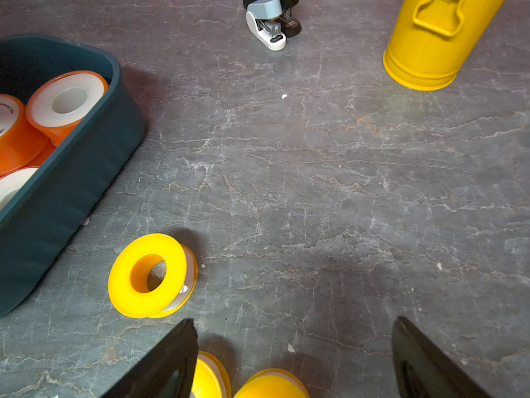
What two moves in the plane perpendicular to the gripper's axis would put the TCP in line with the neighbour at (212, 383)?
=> Left by 51 mm / down by 75 mm
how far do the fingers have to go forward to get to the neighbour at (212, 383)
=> 20 mm
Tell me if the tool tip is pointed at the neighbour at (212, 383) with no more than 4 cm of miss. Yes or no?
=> No
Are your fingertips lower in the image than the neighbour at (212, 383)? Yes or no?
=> No
